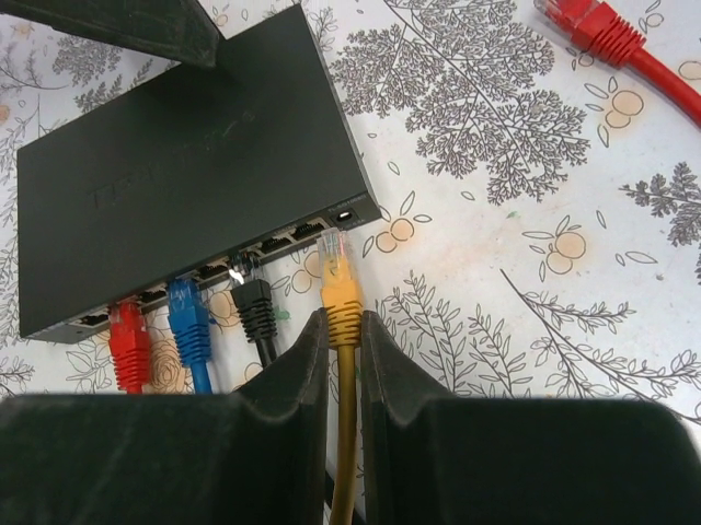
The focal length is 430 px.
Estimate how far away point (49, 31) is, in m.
0.277
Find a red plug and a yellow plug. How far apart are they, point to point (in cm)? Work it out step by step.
Red plug: pixel (129, 343), depth ≈ 17.3 cm
Yellow plug: pixel (342, 294), depth ≈ 14.6 cm
Gap across the image ≈ 8.9 cm
Depth gap = 17.3 − 14.6 = 2.7 cm
Total distance = √(gap across the image² + depth gap²) = √(8.9² + 2.7²) = 9.3 cm
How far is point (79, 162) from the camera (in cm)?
19.6
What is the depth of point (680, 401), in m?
0.130
